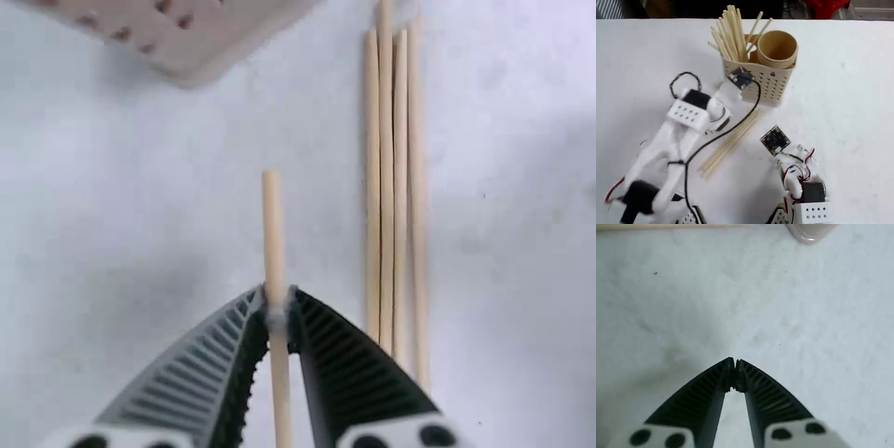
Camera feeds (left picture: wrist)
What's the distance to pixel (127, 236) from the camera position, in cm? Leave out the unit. 20.8
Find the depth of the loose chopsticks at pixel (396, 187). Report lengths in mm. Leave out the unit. 185
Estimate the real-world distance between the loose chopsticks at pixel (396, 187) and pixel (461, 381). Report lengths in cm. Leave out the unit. 9.9
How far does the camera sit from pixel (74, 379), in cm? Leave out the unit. 23.0
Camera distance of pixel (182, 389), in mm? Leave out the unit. 89
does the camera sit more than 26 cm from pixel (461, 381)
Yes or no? no
